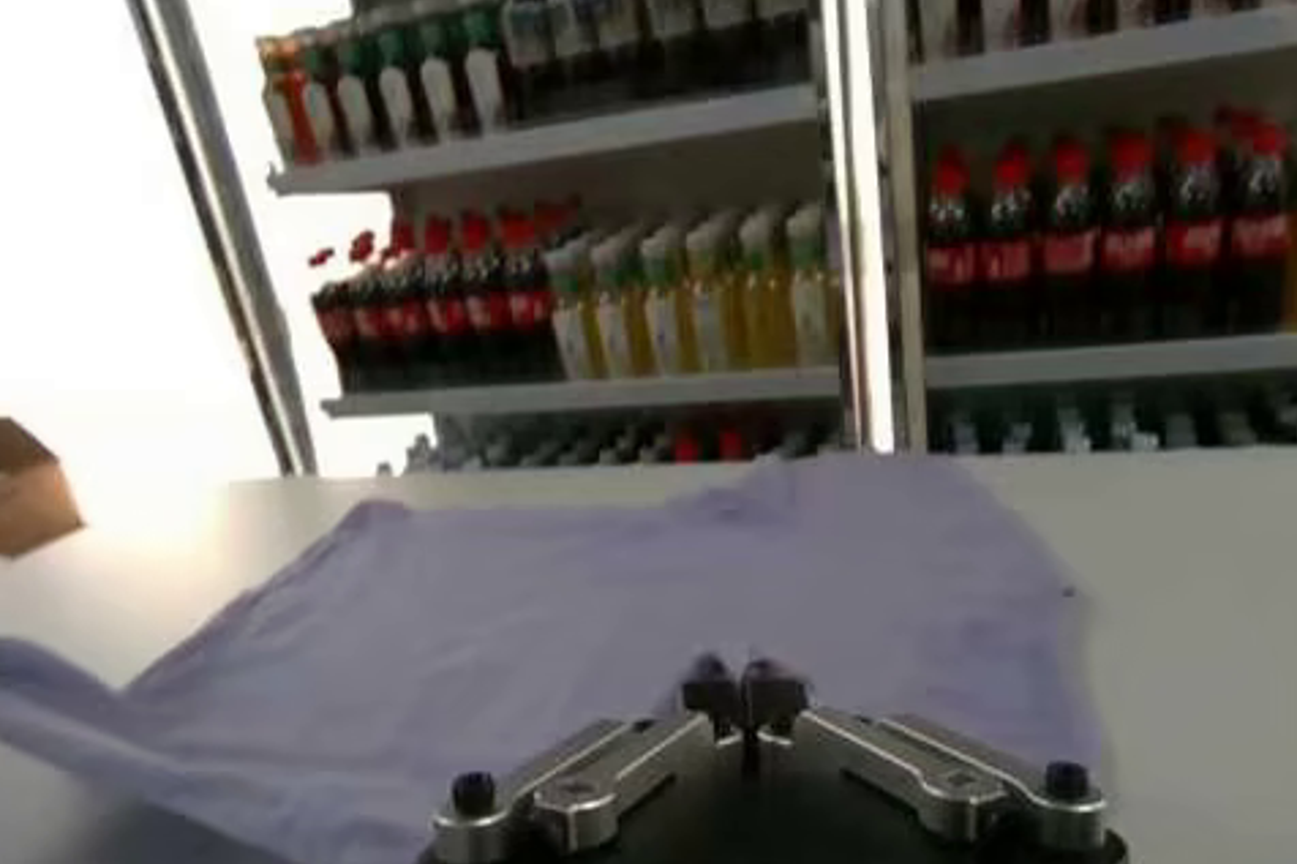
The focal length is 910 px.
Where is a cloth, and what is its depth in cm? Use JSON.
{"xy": [456, 633], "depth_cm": 57.3}
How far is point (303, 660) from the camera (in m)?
0.569
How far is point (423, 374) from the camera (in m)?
1.455
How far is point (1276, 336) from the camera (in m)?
1.066
